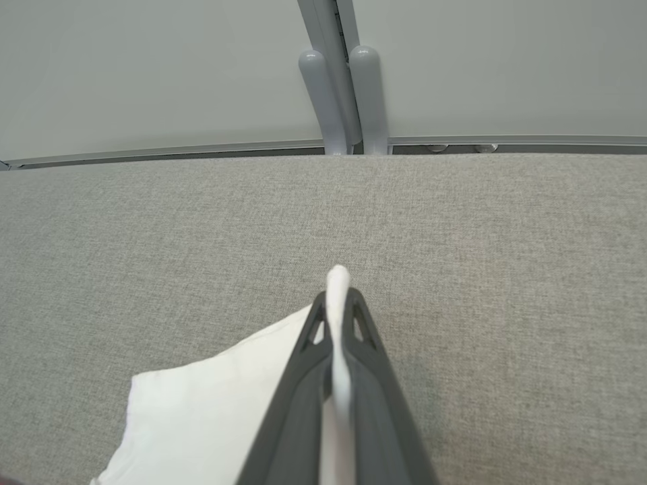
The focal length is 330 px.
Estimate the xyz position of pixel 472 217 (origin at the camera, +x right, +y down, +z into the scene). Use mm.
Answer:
(75, -13, 167)

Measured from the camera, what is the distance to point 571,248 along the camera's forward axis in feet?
0.48

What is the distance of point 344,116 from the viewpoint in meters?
0.53

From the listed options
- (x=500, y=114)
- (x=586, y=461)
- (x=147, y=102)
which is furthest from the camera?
(x=147, y=102)

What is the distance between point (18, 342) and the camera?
19.1cm

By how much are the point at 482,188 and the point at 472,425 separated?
4.66 inches

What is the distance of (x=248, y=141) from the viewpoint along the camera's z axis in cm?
63.6

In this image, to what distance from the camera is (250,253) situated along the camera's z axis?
18.4cm

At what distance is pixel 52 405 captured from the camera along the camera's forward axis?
163 millimetres

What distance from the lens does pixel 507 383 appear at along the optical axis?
12.2 centimetres

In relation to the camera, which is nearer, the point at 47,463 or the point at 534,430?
the point at 534,430

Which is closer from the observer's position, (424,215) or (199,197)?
(424,215)

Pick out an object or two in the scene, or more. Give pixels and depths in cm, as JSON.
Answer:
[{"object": "grey post", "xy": [339, 81], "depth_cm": 48.5}]

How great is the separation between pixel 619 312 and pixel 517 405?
58 mm

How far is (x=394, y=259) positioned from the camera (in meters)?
0.16

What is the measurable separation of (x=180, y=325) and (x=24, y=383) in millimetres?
96

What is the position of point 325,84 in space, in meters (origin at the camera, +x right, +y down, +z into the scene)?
(0.004, -0.220, 0.482)

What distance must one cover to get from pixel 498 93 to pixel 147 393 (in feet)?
1.64
